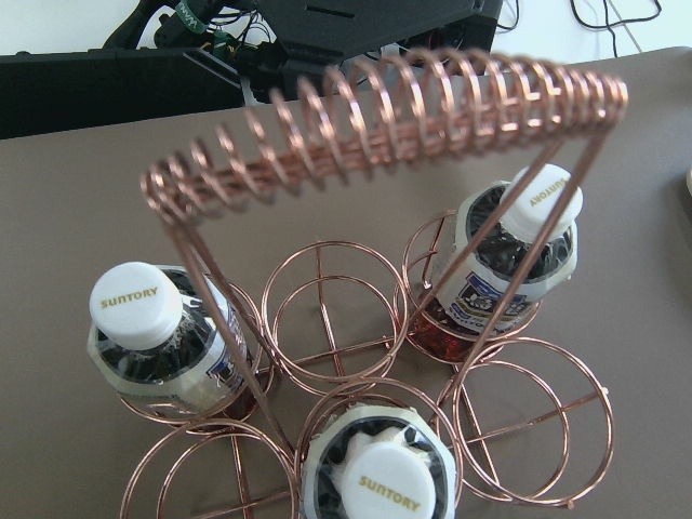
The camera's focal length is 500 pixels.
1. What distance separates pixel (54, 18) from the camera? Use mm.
About 677 millimetres.
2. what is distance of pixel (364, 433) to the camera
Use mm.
About 203 millimetres.
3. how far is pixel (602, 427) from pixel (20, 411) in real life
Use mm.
About 438 millimetres.
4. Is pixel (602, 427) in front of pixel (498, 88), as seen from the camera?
No.
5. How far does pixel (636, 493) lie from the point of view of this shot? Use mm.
About 362 millimetres.
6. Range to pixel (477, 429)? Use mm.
About 377 millimetres.
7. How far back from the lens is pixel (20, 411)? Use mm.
About 373 millimetres.
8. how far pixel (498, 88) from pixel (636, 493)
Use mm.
About 382 millimetres.
